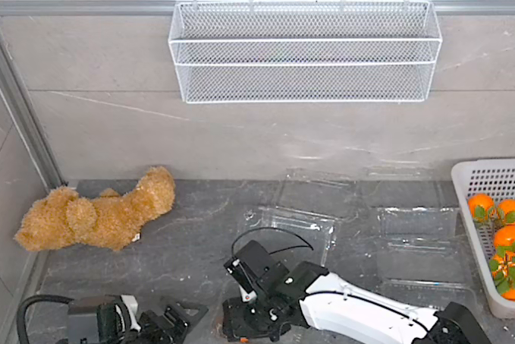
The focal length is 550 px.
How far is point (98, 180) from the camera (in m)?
1.24
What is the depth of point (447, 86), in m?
1.08
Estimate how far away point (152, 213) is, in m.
1.03
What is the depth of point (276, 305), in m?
0.73
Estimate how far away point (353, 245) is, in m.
1.13
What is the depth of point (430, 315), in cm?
62.4
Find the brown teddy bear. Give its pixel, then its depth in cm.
(66, 216), 98.8 cm
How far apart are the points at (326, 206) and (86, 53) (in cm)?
55.7
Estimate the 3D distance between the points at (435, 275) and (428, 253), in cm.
5.3
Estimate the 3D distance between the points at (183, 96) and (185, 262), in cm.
32.9
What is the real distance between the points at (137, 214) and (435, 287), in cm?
56.7
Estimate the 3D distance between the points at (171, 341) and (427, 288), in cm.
48.8
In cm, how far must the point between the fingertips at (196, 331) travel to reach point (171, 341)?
11.2
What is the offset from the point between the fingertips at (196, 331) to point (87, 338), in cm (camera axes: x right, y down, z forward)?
-9.7, -2.7, -19.5
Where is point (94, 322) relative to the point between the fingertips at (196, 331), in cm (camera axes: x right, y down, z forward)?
-8.9, -4.6, -19.6
